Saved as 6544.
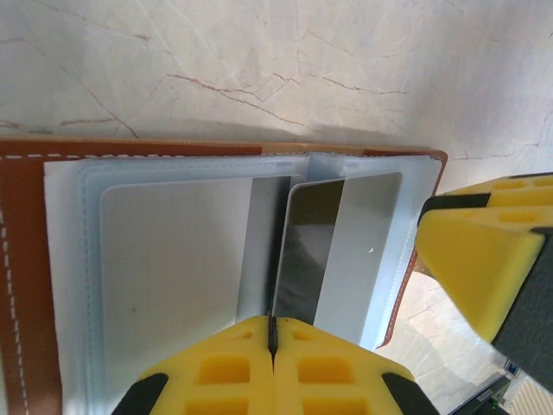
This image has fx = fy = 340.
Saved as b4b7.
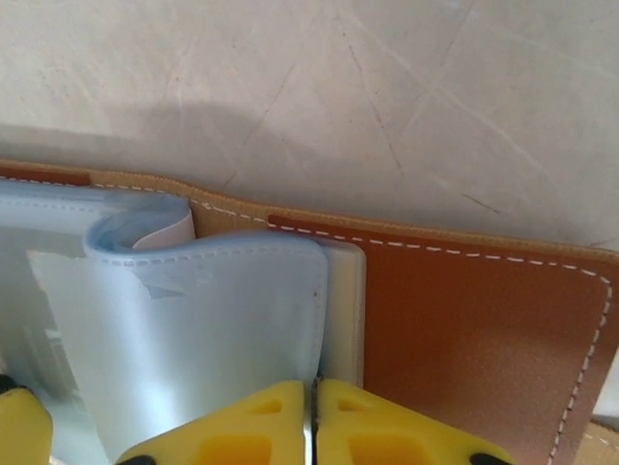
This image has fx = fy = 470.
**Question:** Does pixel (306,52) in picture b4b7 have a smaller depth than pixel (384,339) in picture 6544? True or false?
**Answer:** True.

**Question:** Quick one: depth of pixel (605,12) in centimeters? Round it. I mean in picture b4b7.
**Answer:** About 6 cm.

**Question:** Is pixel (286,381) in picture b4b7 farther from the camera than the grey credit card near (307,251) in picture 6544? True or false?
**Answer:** False.

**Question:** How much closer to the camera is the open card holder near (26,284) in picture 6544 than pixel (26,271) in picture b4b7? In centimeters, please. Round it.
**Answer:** 3 cm.

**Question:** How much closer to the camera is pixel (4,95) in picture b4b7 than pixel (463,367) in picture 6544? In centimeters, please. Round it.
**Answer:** 23 cm.

